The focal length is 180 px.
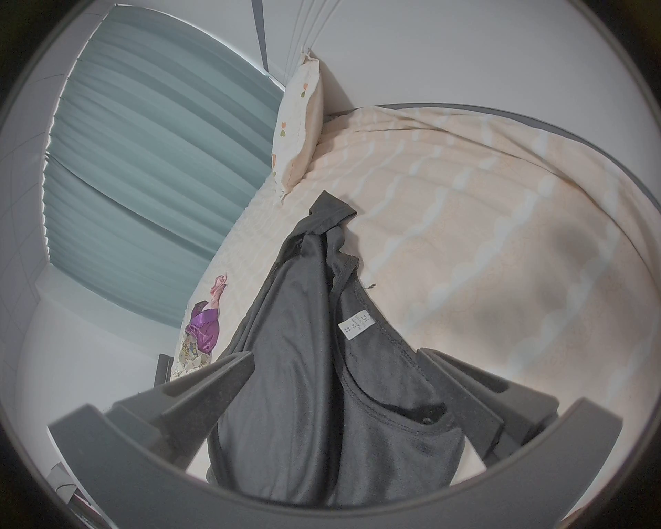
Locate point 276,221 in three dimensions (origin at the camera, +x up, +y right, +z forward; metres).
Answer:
(0.121, -0.152, 0.487)

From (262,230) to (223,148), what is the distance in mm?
1130

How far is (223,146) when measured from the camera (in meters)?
1.081

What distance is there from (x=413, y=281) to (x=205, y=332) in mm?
599

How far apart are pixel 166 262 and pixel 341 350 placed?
2.205 meters

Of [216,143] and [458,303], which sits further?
[216,143]

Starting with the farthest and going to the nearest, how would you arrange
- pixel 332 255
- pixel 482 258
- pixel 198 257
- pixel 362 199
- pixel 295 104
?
1. pixel 198 257
2. pixel 295 104
3. pixel 362 199
4. pixel 332 255
5. pixel 482 258

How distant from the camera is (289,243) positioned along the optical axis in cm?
29.0

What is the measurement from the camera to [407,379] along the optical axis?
11.7 centimetres

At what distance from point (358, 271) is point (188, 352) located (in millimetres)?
603

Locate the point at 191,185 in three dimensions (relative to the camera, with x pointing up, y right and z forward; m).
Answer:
(0.653, -1.142, 1.173)

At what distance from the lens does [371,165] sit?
0.296 m

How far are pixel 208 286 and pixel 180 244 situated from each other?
0.988 meters

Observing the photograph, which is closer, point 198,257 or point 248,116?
point 248,116

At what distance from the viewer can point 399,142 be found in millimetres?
267

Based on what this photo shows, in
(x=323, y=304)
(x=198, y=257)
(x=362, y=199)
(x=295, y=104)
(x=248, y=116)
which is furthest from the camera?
(x=198, y=257)

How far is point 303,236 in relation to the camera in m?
0.281

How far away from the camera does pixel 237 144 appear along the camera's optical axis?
3.642ft

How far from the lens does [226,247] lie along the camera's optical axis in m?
0.957

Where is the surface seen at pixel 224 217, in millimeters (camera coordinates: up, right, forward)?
(428, -954, 1446)

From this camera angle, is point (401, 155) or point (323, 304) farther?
point (401, 155)

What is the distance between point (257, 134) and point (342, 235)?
4.674 feet

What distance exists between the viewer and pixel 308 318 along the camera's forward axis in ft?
0.735
